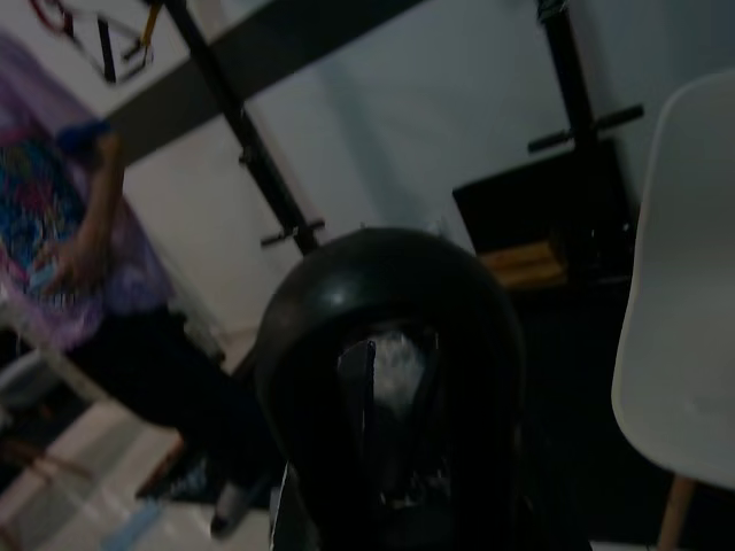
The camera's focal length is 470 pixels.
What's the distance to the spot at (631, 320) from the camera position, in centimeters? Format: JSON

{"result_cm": 71.6}

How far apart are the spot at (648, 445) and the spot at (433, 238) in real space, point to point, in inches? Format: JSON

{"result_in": 26.1}

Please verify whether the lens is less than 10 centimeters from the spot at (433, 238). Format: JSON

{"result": true}

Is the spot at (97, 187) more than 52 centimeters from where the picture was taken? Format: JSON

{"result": true}

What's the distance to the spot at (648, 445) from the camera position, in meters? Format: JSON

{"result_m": 0.582}

